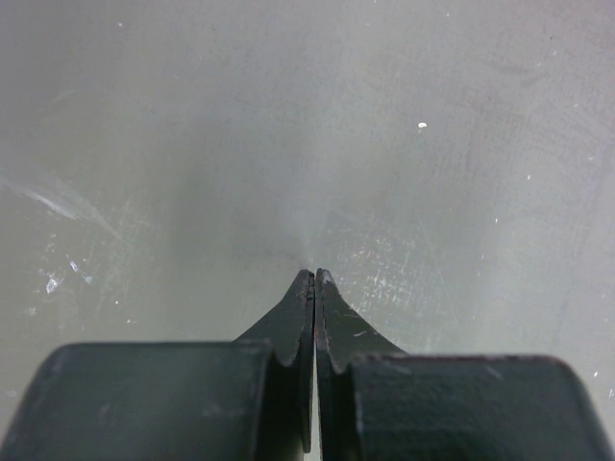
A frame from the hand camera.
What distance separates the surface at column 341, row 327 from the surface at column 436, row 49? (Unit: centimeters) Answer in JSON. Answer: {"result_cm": 14.3}
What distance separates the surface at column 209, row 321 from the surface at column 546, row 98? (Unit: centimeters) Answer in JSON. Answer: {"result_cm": 19.2}
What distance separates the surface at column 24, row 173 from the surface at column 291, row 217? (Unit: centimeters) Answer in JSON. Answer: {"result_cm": 10.1}
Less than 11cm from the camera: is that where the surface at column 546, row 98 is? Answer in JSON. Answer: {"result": false}
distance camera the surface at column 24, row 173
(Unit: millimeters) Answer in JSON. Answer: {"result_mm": 137}
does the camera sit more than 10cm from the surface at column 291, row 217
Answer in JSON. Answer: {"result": true}
